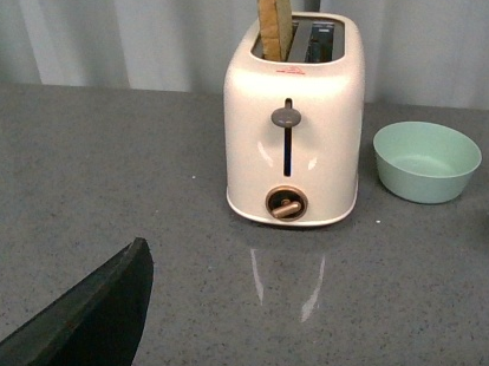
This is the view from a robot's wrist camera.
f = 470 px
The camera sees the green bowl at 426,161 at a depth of 59 cm.
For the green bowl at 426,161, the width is 12 cm.
